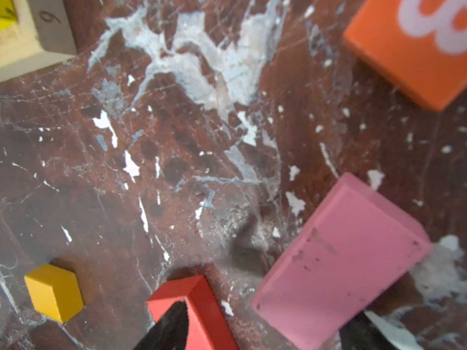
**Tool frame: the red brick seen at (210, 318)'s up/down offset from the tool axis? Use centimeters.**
Down 2.2cm

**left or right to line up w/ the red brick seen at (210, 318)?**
Left

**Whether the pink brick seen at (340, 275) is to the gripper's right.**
Yes

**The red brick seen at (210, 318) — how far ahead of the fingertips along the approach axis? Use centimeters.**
Roughly 1.3cm

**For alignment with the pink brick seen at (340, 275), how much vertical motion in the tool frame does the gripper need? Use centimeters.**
Up 2.7cm

